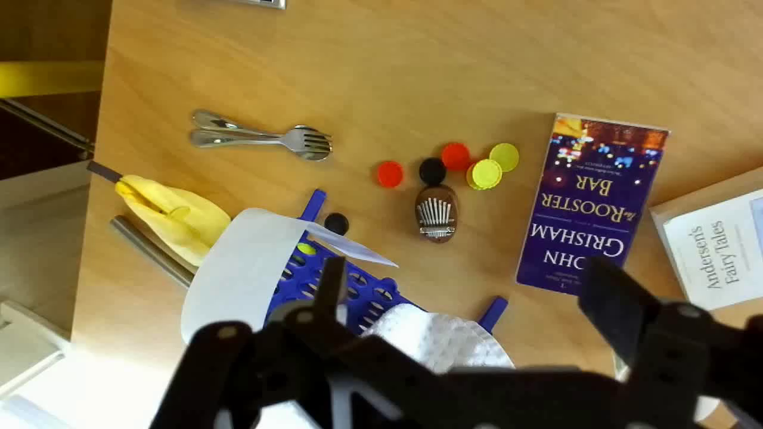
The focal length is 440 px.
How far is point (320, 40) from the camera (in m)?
0.493
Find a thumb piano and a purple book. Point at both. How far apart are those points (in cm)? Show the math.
Thumb piano: pixel (437, 213), depth: about 49.7 cm
Purple book: pixel (589, 203), depth: about 45.2 cm
Difference across the image: about 15.2 cm
Depth difference = 49.7 - 45.2 = 4.5 cm
Total distance = sqrt(difference across the image^2 + depth difference^2) = sqrt(15.2^2 + 4.5^2) = 15.9 cm
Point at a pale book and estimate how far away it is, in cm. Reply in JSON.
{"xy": [715, 243], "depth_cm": 43.4}
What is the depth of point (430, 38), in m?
0.464
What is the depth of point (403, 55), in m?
0.476
